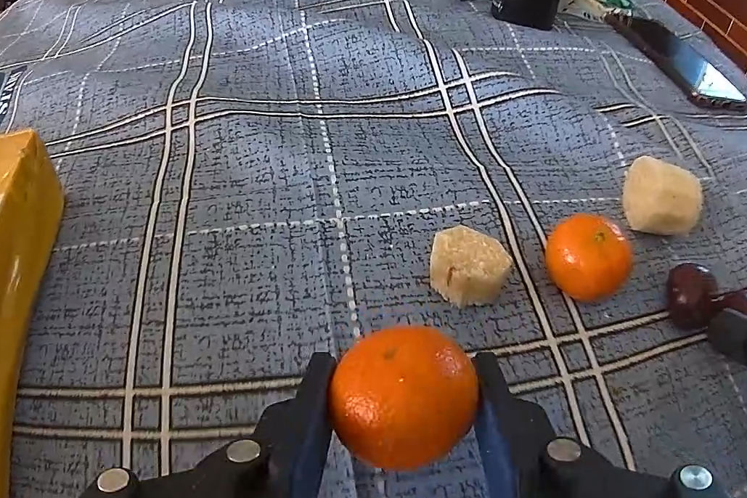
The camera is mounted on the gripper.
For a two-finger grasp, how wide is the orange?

3.6 cm

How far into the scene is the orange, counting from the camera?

9.4 cm

